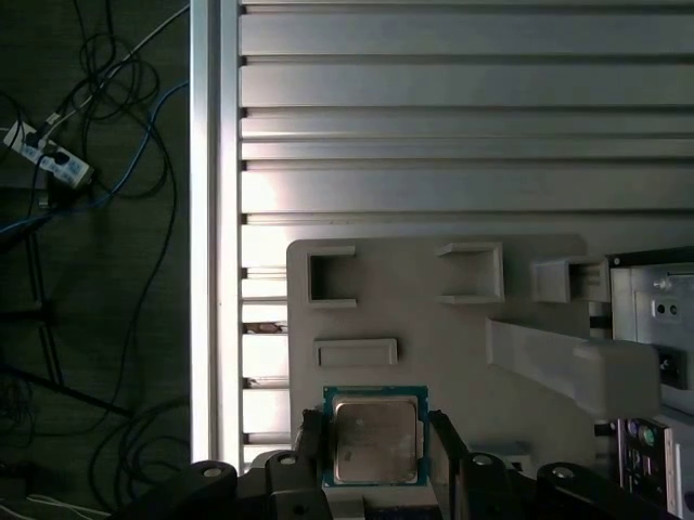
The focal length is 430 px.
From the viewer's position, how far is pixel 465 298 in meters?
0.268

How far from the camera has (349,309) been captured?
1.001 ft

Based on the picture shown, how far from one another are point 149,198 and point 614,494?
4.049ft

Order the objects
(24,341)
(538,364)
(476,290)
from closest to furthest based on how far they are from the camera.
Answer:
(538,364) → (476,290) → (24,341)

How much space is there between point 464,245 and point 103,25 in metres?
1.332

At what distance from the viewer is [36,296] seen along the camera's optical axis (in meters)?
1.119

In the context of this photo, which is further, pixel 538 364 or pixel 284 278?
pixel 284 278

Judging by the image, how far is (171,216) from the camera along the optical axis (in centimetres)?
115.1

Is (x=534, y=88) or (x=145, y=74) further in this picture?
(x=145, y=74)

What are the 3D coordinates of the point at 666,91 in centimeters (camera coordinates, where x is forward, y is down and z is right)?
(32.4, -13.3, 24.4)

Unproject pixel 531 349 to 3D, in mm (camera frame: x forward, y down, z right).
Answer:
(239, 47, 104)

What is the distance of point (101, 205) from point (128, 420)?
1.911 ft

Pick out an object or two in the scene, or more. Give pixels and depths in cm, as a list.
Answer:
- cpu (375,438): 15.1 cm
- pale grey plastic fixture plate (434,326): 30.6 cm
- ribbed silver metal table (434,108): 32.1 cm

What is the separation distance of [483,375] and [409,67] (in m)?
0.234

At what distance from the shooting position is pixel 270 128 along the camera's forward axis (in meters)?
0.317

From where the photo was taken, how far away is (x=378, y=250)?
0.308 metres

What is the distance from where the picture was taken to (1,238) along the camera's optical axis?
0.974m

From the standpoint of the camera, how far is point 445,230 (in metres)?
0.317
